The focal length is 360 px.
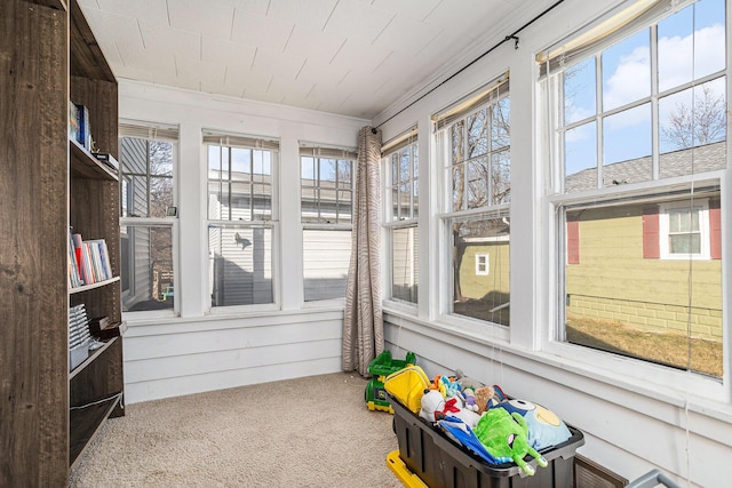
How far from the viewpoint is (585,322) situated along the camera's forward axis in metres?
1.73

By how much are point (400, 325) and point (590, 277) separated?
5.50 feet

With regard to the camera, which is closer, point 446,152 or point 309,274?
point 446,152

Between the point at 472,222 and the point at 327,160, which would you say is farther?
the point at 327,160

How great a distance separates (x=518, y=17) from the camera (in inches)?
76.2

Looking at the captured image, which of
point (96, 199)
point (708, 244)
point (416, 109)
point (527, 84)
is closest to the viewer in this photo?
point (708, 244)

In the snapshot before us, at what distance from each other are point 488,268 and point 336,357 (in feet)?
5.93

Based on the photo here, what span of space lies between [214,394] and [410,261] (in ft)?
6.42

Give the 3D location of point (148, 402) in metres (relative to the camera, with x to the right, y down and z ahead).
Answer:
(-1.68, 1.23, 2.78)

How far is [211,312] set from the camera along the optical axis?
308 centimetres

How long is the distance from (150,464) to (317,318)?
165 cm

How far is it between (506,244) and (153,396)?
112 inches

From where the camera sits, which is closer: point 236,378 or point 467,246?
point 467,246

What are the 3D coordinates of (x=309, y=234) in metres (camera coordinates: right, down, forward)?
(-0.54, -0.09, 3.44)

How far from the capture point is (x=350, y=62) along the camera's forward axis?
8.16ft

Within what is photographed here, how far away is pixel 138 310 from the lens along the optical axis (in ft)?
9.52

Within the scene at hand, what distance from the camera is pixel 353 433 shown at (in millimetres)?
2305

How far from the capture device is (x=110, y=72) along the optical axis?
2.37 metres

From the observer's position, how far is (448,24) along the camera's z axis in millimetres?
2064

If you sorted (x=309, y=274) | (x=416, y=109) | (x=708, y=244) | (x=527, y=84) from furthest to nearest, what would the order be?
(x=309, y=274)
(x=416, y=109)
(x=527, y=84)
(x=708, y=244)

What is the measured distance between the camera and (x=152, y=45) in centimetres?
227

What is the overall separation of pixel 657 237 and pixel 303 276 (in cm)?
266

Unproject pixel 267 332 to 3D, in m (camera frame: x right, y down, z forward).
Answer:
(-0.88, 0.78, 3.19)
